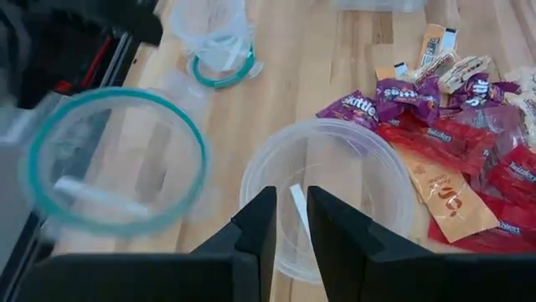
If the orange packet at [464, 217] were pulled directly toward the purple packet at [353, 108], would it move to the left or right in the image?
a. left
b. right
a
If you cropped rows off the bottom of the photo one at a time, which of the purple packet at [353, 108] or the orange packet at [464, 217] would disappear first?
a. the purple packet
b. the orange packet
b
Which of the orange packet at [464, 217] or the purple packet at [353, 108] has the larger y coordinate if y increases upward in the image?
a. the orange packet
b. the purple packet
b
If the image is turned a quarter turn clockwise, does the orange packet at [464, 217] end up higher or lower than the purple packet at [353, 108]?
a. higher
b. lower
b
